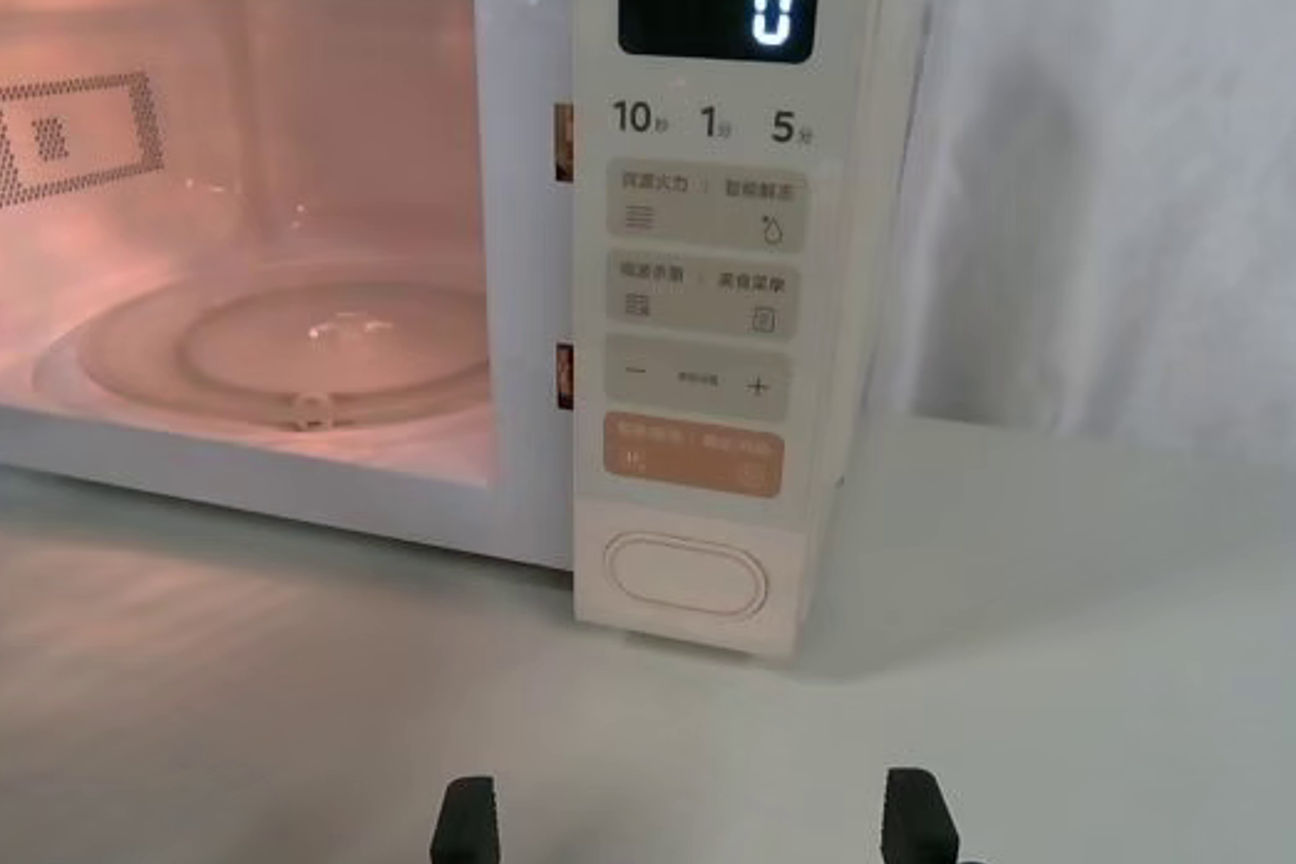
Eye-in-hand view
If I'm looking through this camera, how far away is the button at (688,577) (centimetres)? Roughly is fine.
~34 centimetres

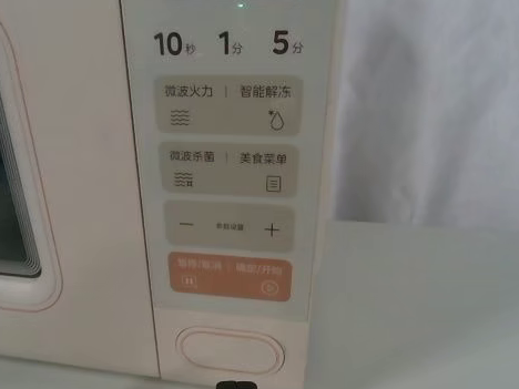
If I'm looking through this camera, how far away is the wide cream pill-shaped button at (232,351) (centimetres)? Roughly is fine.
~23 centimetres

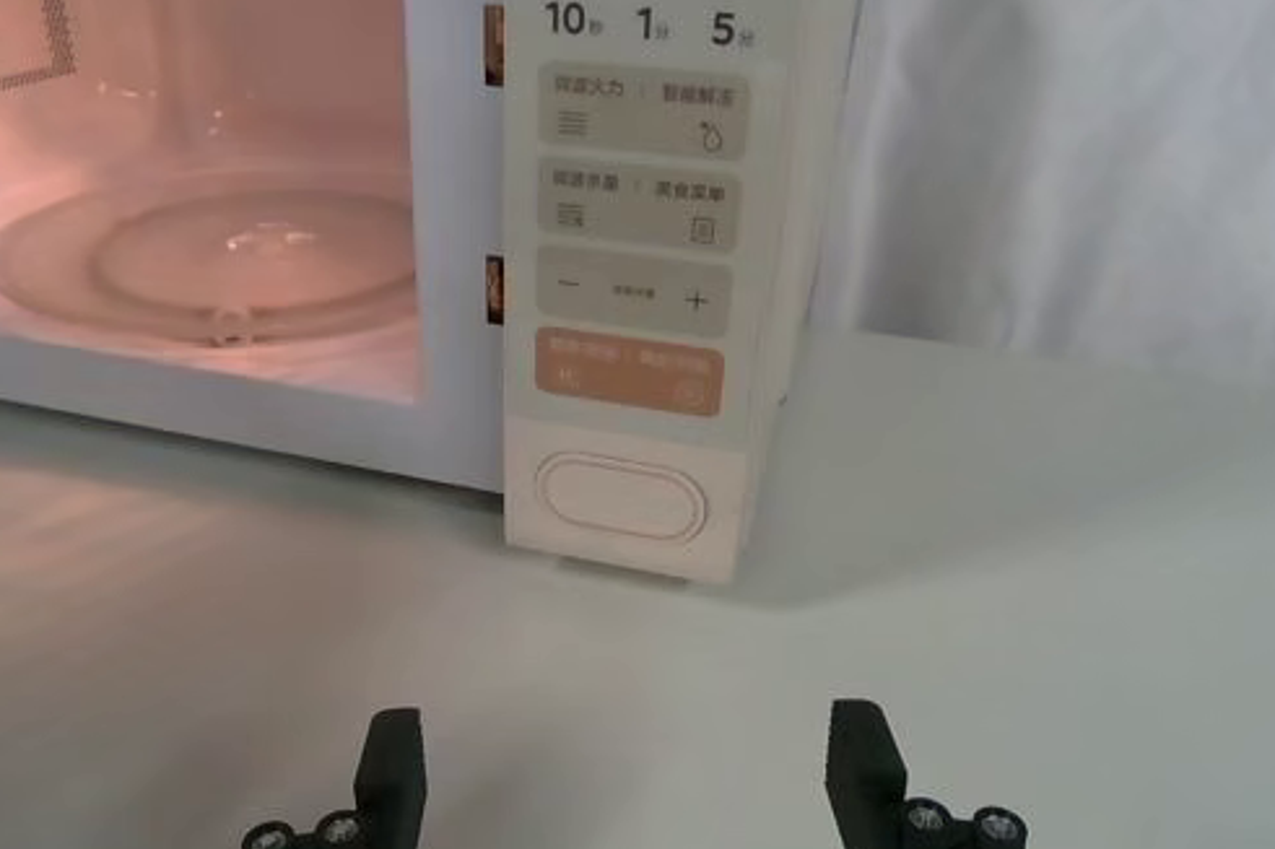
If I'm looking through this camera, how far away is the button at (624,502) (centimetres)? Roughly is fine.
~34 centimetres

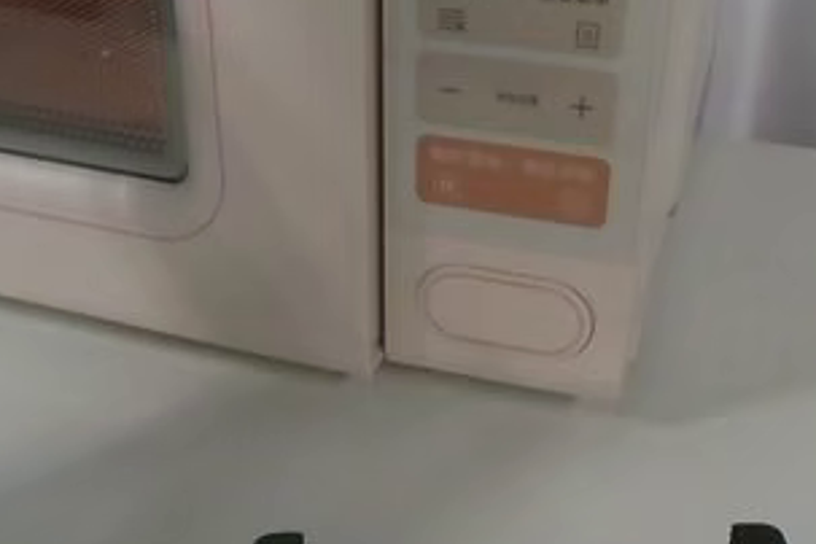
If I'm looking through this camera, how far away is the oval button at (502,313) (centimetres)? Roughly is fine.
~34 centimetres

